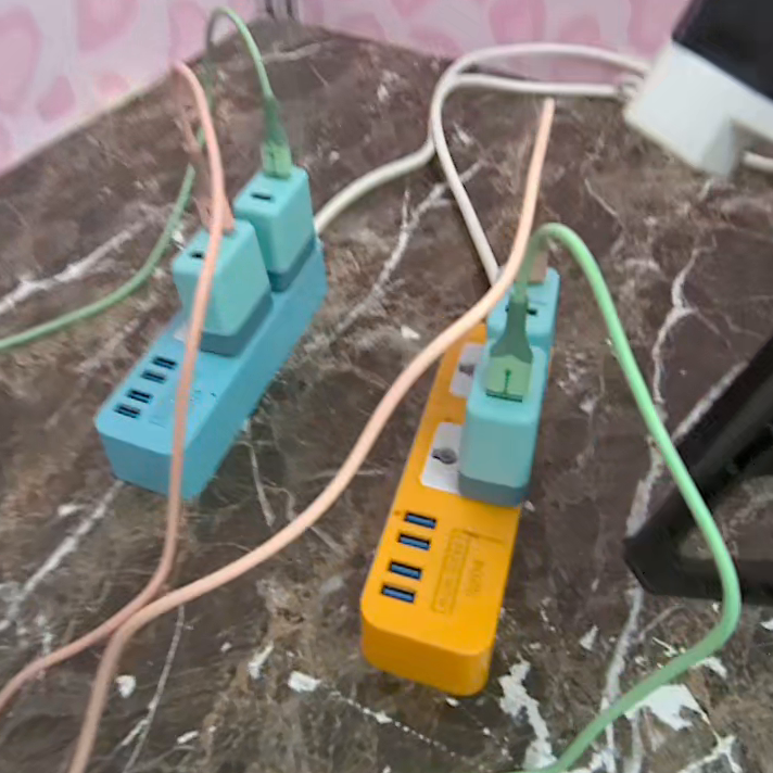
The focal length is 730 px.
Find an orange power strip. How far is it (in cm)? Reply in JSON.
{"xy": [443, 556], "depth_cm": 27.4}
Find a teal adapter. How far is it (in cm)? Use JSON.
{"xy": [501, 425], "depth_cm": 25.8}
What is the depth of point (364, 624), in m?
0.265
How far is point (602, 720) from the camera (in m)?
0.253
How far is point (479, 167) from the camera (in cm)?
50.5
